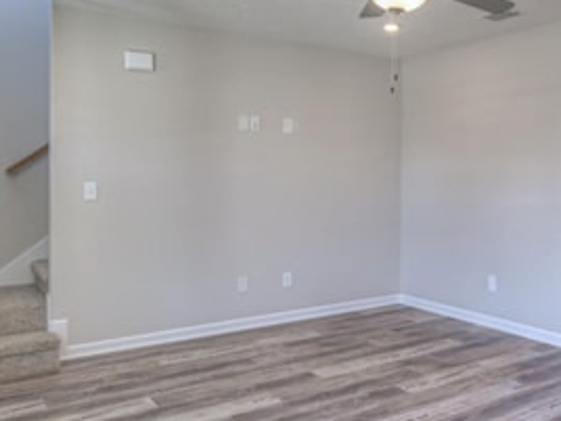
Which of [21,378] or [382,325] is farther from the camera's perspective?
[382,325]

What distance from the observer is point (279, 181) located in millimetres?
5579

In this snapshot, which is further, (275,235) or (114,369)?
(275,235)

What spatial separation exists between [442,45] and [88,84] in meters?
2.98

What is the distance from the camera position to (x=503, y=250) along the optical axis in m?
4.96

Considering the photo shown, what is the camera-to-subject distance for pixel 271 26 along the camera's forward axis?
496cm

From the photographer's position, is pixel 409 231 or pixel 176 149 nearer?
pixel 176 149

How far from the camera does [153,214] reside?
511 centimetres

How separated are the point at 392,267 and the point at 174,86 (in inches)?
108

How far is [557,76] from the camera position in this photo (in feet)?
14.3

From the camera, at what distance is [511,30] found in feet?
15.3

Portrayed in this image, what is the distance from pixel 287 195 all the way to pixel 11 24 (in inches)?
109

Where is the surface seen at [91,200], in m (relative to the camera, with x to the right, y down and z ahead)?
(-1.34, -0.09, 4.91)

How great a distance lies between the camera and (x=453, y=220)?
553 centimetres

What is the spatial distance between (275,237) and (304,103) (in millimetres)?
1266

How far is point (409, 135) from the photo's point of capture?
6043 mm

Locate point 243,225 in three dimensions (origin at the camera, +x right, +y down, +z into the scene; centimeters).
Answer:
(-27, 12, 546)

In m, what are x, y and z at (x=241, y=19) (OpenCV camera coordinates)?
(-0.27, -1.50, 4.82)

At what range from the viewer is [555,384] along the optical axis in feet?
11.9

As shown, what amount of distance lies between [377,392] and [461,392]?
522 millimetres

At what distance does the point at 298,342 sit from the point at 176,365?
0.94 metres
